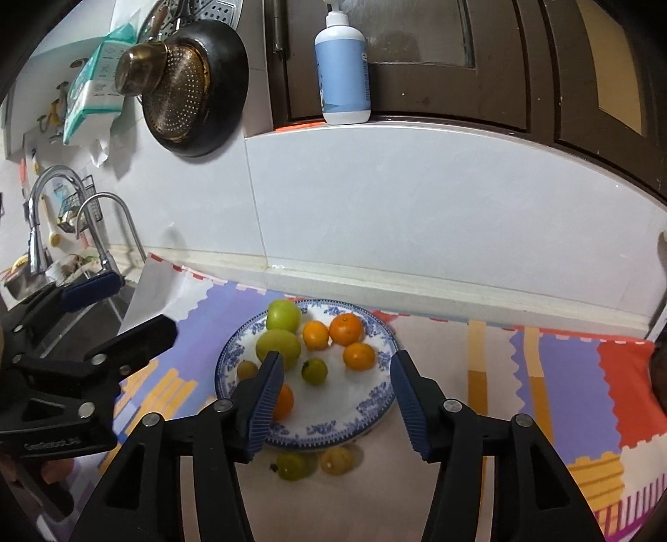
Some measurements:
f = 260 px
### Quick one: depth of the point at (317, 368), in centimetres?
26.1

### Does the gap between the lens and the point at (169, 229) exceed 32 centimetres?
yes

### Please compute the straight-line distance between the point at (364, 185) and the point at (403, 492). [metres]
0.317

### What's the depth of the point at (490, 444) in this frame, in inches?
2.4

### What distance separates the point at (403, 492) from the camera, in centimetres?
16.4

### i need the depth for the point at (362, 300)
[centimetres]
35.8

